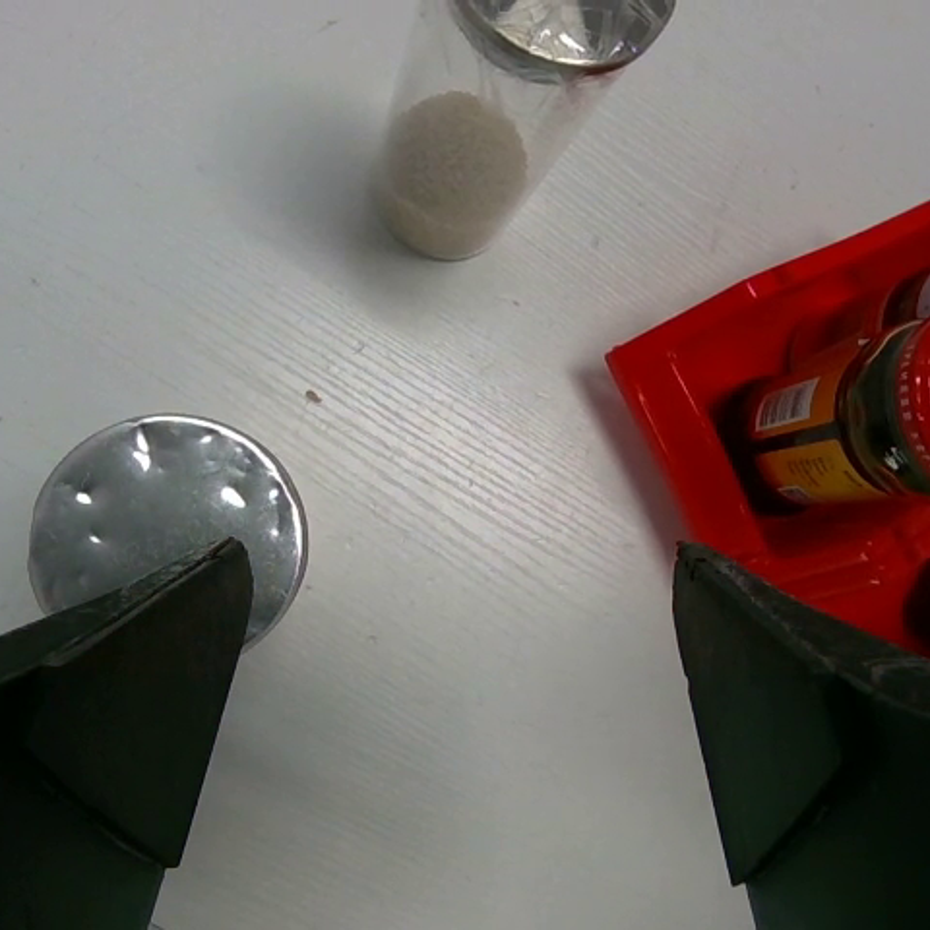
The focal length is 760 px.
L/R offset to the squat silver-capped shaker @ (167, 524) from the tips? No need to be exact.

Should be 6 cm to the left.

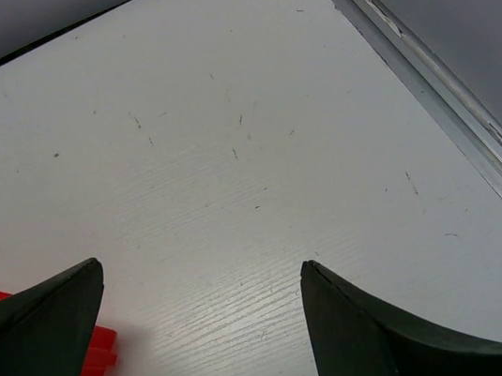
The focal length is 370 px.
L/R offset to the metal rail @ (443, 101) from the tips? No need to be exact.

Should be 24 cm to the right.

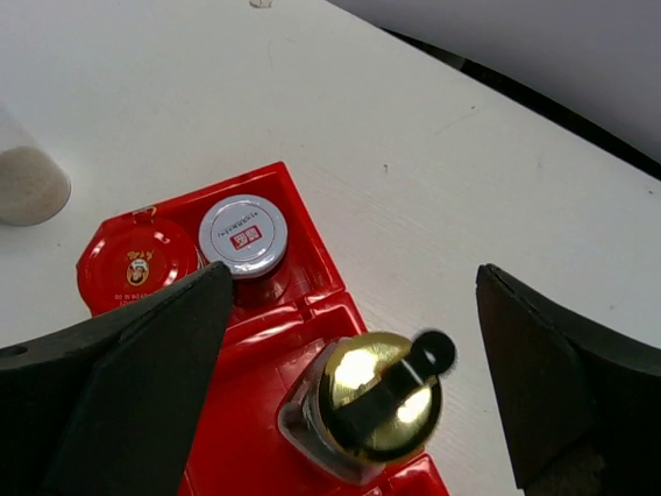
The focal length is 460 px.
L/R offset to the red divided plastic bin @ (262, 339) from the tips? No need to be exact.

Should be 7 cm to the left.

